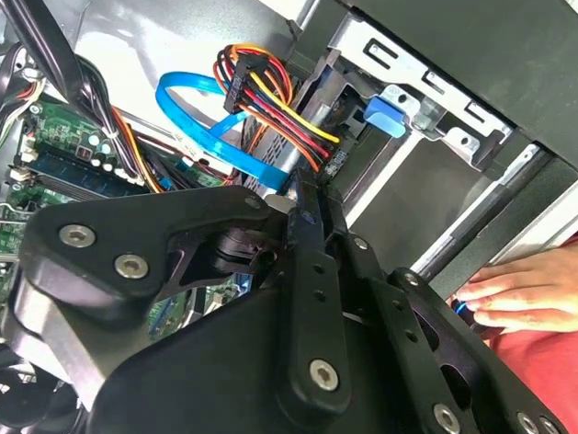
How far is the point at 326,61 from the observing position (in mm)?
178

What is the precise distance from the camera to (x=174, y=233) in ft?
0.275

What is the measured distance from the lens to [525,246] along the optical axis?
0.425 meters

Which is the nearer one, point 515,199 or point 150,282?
point 150,282

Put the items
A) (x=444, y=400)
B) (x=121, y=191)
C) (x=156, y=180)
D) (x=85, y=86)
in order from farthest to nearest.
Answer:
1. (x=121, y=191)
2. (x=156, y=180)
3. (x=85, y=86)
4. (x=444, y=400)

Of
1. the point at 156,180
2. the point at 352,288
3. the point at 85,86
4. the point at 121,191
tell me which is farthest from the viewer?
the point at 121,191

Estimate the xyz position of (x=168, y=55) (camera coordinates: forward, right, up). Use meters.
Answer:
(0.269, -0.089, 0.120)

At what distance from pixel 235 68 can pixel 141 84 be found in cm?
17.0

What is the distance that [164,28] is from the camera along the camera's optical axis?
0.259 meters

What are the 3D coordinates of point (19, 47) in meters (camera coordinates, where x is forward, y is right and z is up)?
(0.181, -0.136, 0.086)

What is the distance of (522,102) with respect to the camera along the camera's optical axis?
13.2 cm

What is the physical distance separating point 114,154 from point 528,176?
0.906 ft

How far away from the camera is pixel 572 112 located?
0.446 feet

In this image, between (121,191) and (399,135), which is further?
(121,191)

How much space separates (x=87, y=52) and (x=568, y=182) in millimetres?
305

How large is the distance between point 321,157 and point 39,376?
341 millimetres

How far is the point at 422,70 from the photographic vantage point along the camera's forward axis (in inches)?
4.95

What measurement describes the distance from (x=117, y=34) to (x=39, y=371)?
11.83 inches

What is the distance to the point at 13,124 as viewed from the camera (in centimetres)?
27.1

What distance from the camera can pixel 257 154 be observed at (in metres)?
0.225

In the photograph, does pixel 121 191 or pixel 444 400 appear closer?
pixel 444 400

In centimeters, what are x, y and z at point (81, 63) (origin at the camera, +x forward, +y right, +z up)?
(19.9, -11.5, 8.5)

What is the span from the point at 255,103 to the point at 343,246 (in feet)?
0.224
